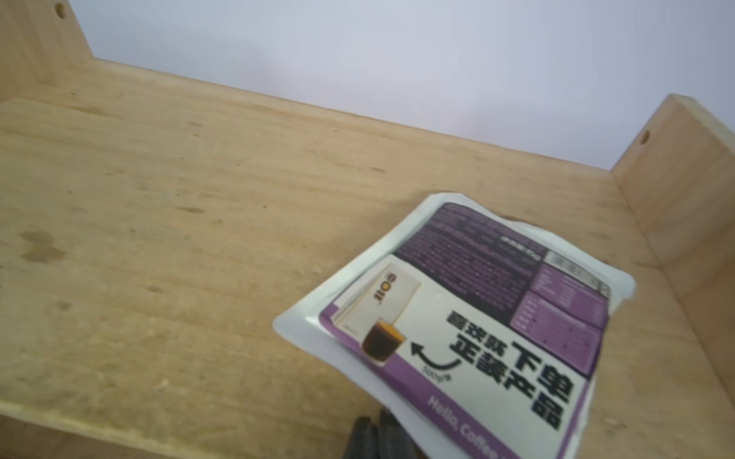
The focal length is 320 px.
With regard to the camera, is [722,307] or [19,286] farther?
[722,307]

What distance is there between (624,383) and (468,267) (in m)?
0.069

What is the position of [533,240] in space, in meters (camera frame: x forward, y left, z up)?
(0.154, -0.077, -0.005)

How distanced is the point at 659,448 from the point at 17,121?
1.038 ft

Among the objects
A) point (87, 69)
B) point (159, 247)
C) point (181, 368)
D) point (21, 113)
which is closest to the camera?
point (181, 368)

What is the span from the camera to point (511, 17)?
32.2 centimetres

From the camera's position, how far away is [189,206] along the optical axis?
14.8cm

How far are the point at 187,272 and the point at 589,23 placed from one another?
389mm

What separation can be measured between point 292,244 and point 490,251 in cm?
8.6

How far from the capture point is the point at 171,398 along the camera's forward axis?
0.326ft

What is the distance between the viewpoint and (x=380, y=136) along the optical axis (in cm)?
23.1

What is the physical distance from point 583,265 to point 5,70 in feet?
1.017

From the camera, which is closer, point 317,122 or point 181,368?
point 181,368

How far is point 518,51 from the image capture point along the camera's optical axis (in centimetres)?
33.6

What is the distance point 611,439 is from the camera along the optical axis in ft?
0.356

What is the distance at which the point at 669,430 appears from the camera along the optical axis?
11.2 centimetres

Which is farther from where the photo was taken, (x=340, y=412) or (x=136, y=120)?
(x=136, y=120)

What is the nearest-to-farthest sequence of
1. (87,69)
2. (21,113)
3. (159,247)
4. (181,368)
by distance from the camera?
1. (181,368)
2. (159,247)
3. (21,113)
4. (87,69)

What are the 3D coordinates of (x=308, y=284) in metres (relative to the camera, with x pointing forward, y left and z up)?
(0.131, 0.024, -0.021)

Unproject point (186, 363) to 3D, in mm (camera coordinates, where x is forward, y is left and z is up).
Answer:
(106, 61, -43)

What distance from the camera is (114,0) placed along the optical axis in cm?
35.4

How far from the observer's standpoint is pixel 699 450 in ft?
0.355

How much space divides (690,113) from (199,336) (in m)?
0.283
